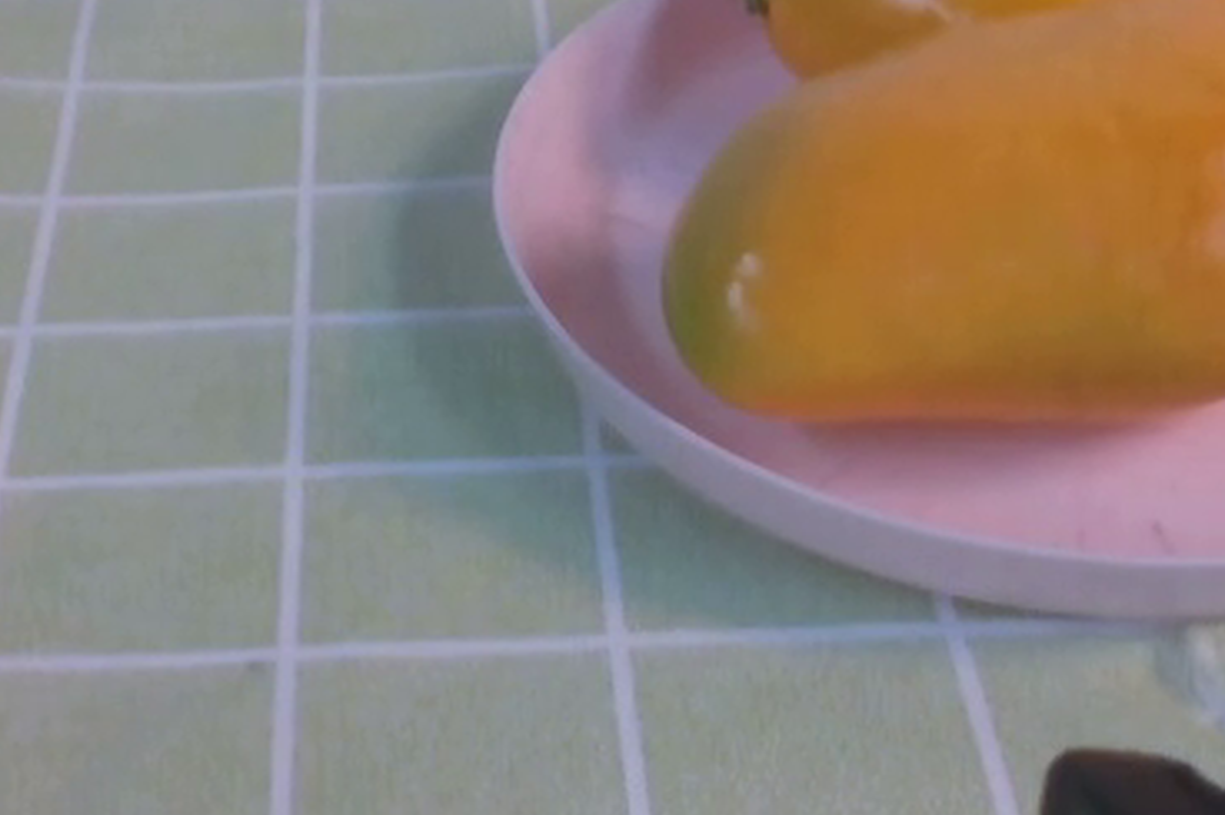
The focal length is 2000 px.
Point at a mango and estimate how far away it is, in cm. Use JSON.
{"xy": [1120, 207], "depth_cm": 27.4}
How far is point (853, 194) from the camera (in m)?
0.28
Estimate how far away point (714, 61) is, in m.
0.38
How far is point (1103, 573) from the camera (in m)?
0.27
